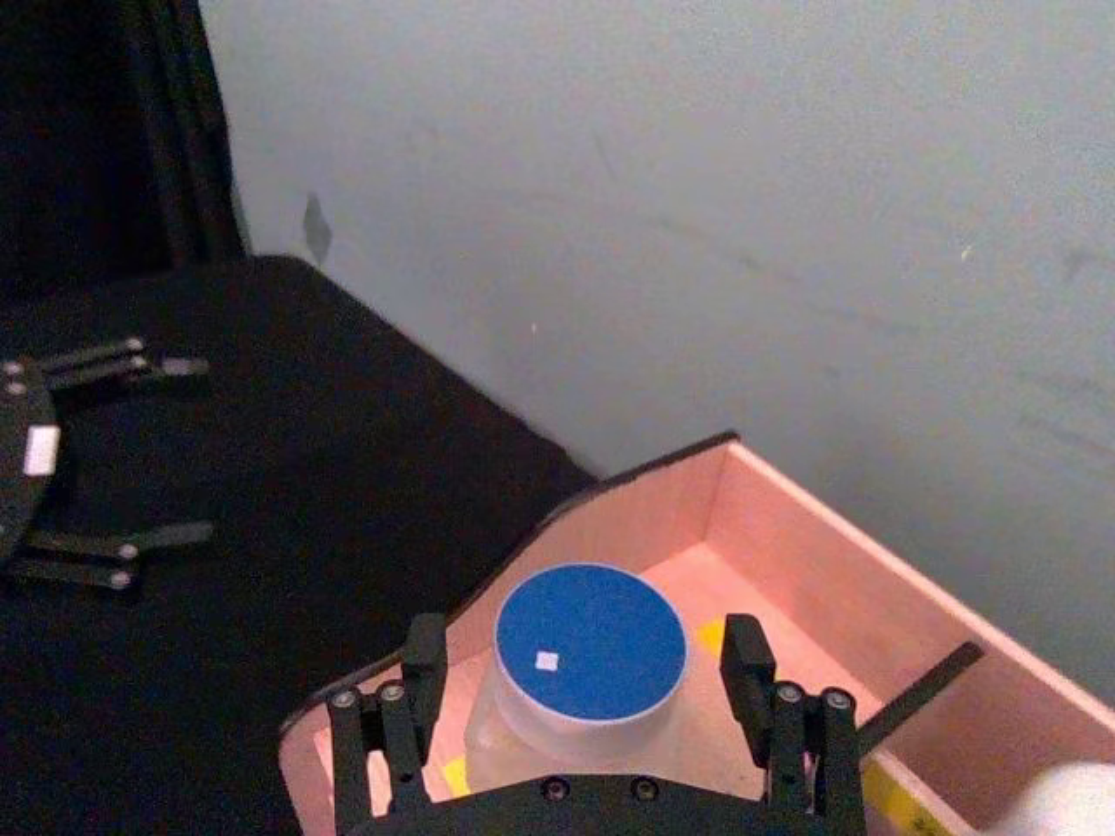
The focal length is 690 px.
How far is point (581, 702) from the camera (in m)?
0.142
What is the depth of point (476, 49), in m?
0.413
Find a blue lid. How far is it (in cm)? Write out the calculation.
Pixel: (589, 640)
Edge pixels: (590, 565), (590, 720)
Apparent size = 720 - 565 = 155 px
Real size: about 3.2 cm
Distance = focal length * real size / apparent size = 690 * 3.2 / 155 = 14.2 cm
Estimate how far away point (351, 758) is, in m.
0.122
